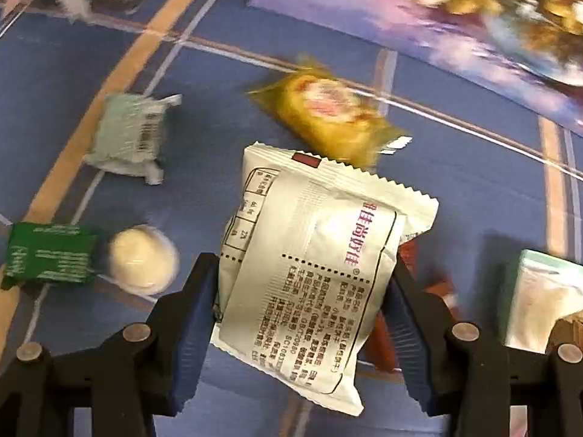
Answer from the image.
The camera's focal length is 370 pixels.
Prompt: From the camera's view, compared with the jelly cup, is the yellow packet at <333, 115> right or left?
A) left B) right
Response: B) right

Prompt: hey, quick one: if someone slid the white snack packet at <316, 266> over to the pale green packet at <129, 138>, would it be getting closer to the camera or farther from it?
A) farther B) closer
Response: A) farther

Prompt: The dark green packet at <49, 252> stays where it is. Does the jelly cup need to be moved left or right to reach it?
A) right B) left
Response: B) left

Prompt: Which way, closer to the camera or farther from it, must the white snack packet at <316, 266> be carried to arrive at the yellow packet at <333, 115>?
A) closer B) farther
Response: B) farther

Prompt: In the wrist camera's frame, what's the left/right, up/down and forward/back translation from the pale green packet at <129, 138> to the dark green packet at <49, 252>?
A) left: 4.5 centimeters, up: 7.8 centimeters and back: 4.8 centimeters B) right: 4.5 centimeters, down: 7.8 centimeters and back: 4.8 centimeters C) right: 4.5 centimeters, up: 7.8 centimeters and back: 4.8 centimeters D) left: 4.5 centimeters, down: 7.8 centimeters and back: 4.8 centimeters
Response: D) left: 4.5 centimeters, down: 7.8 centimeters and back: 4.8 centimeters

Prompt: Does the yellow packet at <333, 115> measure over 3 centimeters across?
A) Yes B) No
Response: A) Yes

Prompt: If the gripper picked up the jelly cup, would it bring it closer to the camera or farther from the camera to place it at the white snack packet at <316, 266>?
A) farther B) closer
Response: B) closer

